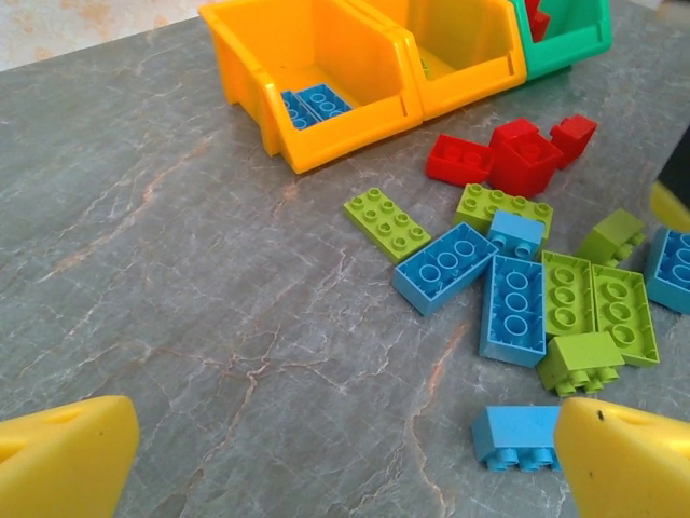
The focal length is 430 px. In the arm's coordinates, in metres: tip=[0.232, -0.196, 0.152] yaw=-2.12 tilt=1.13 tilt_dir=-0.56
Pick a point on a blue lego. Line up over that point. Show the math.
Blue lego: pixel (511, 436)
Going straight down, the gripper lands at: (339, 515)
Error right in the image ~ 0.080 m
Error up in the image ~ 0.029 m
Image right, in the arm's axes = (cos(yaw), sin(yaw)) = (cos(-2.12), sin(-2.12)) = (-0.522, -0.853)
Image up, in the arm's axes = (-sin(yaw), cos(yaw)) = (0.853, -0.522)
Move = error right * image right + error up * image up = 0.080 * (-0.522, -0.853) + 0.029 * (0.853, -0.522) = (-0.017, -0.083) m
Goal = tip + move = (0.232, -0.196) + (-0.017, -0.083) = (0.215, -0.279) m
Distance to move = sqrt((-0.017)**2 + (-0.083)**2) = 0.085 m
Lined up before moving (within 0.02 m)? 0.085 >= 0.02, so no
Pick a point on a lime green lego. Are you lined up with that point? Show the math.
Lime green lego: pixel (391, 229)
Going straight down, the gripper lands at: (339, 515)
Error right in the image ~ 0.035 m
Error up in the image ~ 0.174 m
Image right, in the arm's axes = (cos(yaw), sin(yaw)) = (cos(-2.12), sin(-2.12)) = (-0.522, -0.853)
Image up, in the arm's axes = (-sin(yaw), cos(yaw)) = (0.853, -0.522)
Move = error right * image right + error up * image up = 0.035 * (-0.522, -0.853) + 0.174 * (0.853, -0.522) = (0.130, -0.121) m
Goal = tip + move = (0.232, -0.196) + (0.130, -0.121) = (0.362, -0.317) m
Distance to move = sqrt(0.130**2 + (-0.121)**2) = 0.178 m
Lined up (within 0.02 m)? 0.178 >= 0.02, so no
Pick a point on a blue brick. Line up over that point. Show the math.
Blue brick: pixel (432, 275)
Going straight down, the gripper lands at: (339, 515)
Error right in the image ~ 0.059 m
Error up in the image ~ 0.132 m
Image right, in the arm's axes = (cos(yaw), sin(yaw)) = (cos(-2.12), sin(-2.12)) = (-0.522, -0.853)
Image up, in the arm's axes = (-sin(yaw), cos(yaw)) = (0.853, -0.522)
Move = error right * image right + error up * image up = 0.059 * (-0.522, -0.853) + 0.132 * (0.853, -0.522) = (0.082, -0.119) m
Goal = tip + move = (0.232, -0.196) + (0.082, -0.119) = (0.314, -0.315) m
Distance to move = sqrt(0.082**2 + (-0.119)**2) = 0.145 m
Lined up before moving (within 0.02 m)? 0.145 >= 0.02, so no
